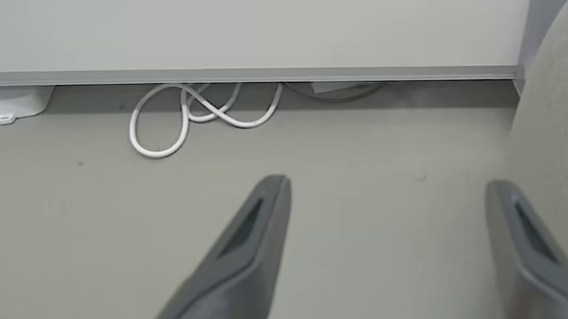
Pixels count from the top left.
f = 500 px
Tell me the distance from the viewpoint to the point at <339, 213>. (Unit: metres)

roughly 0.558 metres

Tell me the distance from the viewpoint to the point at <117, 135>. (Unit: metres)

roughly 0.718 metres

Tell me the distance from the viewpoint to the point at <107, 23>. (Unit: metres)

roughly 0.639 metres

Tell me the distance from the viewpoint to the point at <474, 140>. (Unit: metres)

roughly 0.611 metres

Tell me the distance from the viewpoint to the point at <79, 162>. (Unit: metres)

roughly 0.686 metres

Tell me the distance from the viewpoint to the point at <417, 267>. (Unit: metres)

roughly 0.487 metres

